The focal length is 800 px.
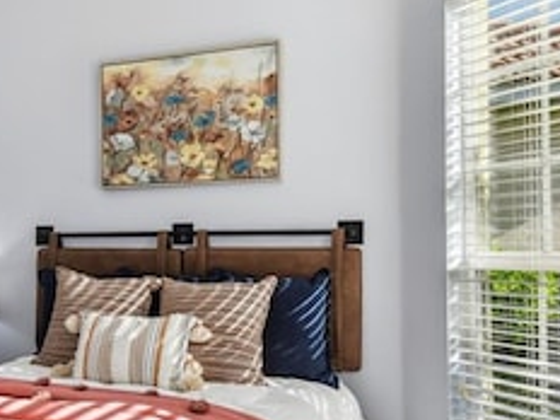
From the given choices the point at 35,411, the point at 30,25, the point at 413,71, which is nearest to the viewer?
the point at 35,411

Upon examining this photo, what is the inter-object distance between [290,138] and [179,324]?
1.03m

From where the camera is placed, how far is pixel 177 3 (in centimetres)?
371

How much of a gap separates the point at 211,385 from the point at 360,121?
4.14ft

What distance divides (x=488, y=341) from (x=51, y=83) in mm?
2331

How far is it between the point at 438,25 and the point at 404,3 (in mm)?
203

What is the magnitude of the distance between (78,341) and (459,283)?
4.81 ft

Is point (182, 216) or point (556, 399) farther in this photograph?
point (182, 216)

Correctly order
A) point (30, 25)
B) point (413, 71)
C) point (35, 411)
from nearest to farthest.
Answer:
1. point (35, 411)
2. point (413, 71)
3. point (30, 25)

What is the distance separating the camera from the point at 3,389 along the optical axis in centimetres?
240

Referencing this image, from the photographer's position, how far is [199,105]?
12.0ft

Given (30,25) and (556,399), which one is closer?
(556,399)

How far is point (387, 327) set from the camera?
3.42 metres

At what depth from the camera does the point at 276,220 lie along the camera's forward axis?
11.7ft

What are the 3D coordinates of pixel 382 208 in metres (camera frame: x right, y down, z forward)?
(0.39, -0.01, 3.43)

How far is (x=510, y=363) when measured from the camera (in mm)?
2998

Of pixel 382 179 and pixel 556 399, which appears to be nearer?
pixel 556 399

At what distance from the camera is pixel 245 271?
3527mm

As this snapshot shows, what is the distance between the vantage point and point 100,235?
12.5ft

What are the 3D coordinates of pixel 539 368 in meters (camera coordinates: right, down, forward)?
(0.81, 0.51, 2.88)

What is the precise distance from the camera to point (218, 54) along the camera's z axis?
3.61 meters

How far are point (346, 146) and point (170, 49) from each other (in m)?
0.95

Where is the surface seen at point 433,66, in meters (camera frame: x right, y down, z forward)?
(0.56, -0.56, 3.26)
